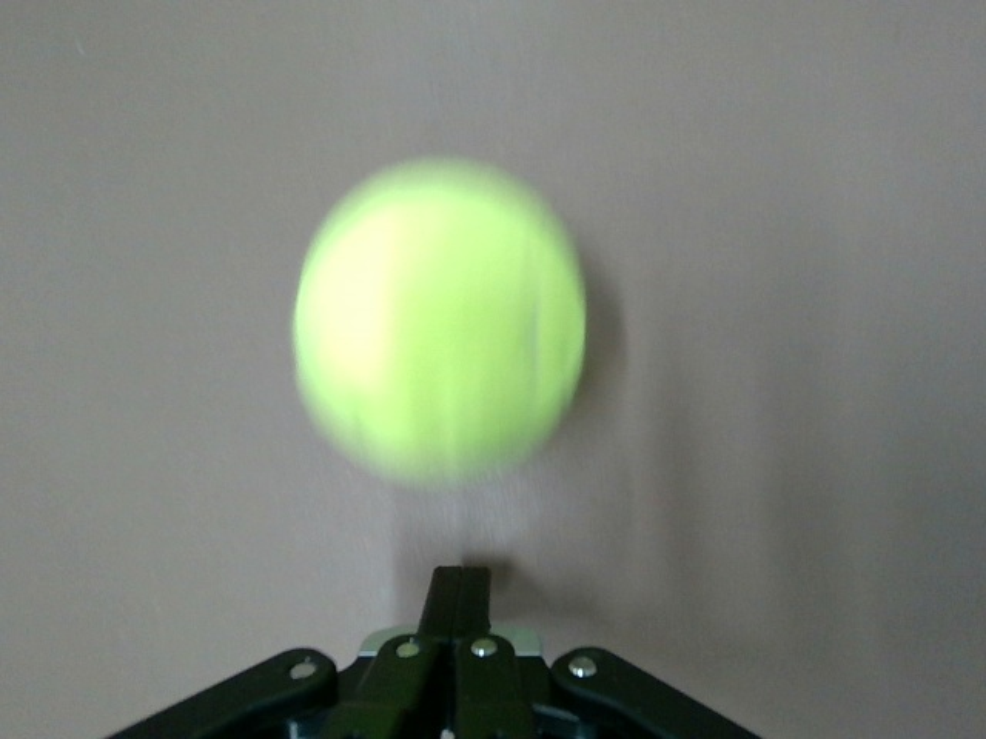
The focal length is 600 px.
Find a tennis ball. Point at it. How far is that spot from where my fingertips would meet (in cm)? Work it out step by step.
Where the fingertips would meet: at (460, 601), depth: about 16.4 cm
Tennis ball: at (439, 308), depth: about 13.5 cm
Forward = object depth - fingertip depth = 13.5 - 16.4 = -2.9 cm
Right of the fingertips: about -0.3 cm
Down from the fingertips: about -7.7 cm
Straight-line distance = sqrt(forward^2 + right^2 + down^2) = sqrt((-2.9)^2 + (-0.3)^2 + (-7.7)^2) = 8.2 cm
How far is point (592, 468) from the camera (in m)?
0.152
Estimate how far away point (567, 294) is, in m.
0.145
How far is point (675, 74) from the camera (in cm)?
15.5
